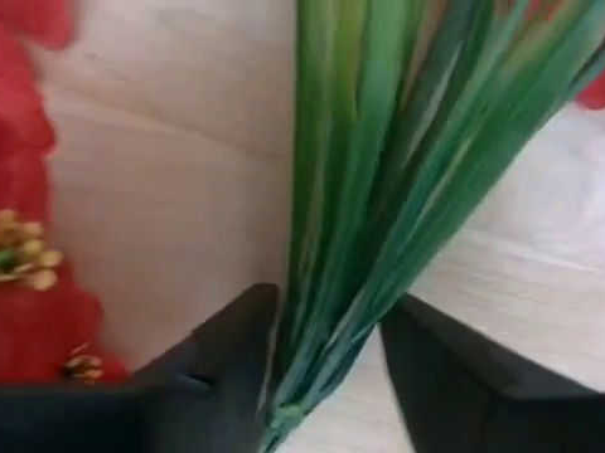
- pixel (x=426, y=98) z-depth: 77 millimeters
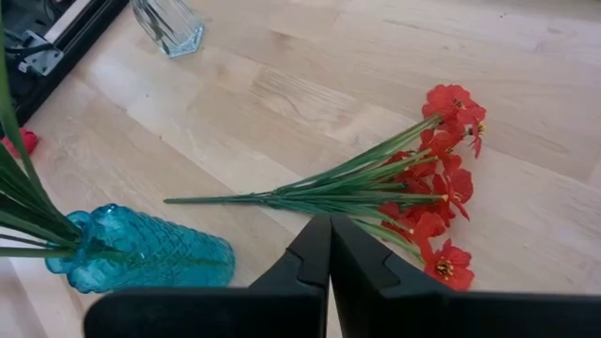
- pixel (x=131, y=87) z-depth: 435 millimeters
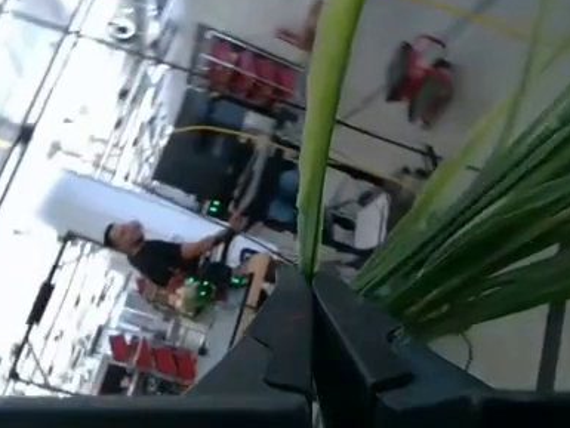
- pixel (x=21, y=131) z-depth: 3056 millimeters
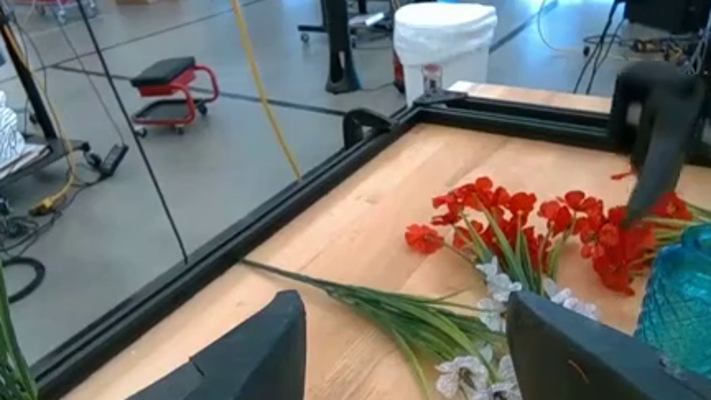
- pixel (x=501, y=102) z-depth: 777 millimeters
